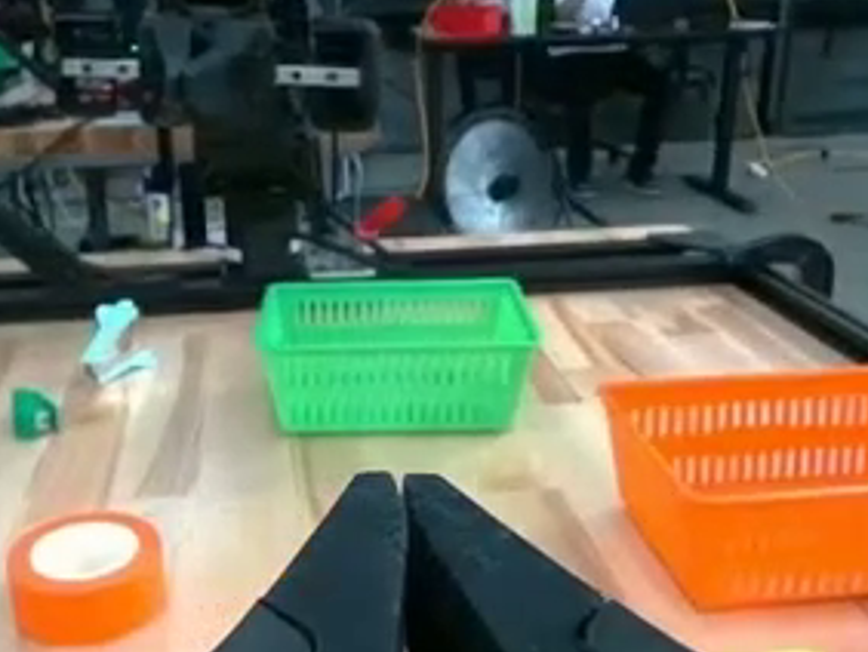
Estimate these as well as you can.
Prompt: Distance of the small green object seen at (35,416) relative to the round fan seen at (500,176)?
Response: 126 inches

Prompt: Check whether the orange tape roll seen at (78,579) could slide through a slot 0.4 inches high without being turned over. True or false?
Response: false

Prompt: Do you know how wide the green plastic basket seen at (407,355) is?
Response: 5 inches

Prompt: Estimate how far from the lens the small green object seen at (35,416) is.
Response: 22 inches

